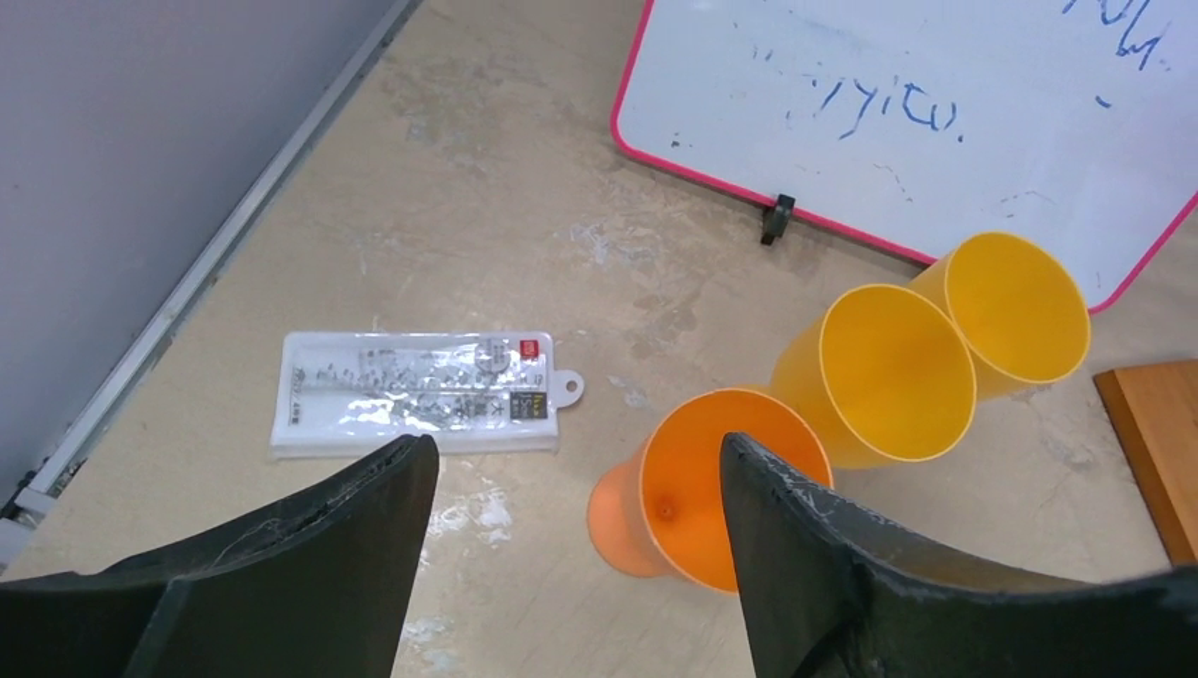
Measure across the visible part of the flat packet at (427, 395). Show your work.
Actual size ≈ 19.2 cm
Edge pixels: (277, 395), (581, 395)
Size in the image = 581 - 277 = 304 px
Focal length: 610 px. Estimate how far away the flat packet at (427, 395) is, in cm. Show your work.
Depth = focal length × actual size / size in the image = 610 × 19.2 / 304 = 38.5 cm
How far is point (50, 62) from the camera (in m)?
0.289
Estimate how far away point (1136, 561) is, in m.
0.454
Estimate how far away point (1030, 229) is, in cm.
45.4
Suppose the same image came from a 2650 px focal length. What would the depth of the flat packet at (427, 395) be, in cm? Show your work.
Depth = focal length × actual size / size in the image = 2650 × 19.2 / 304 = 167.4 cm
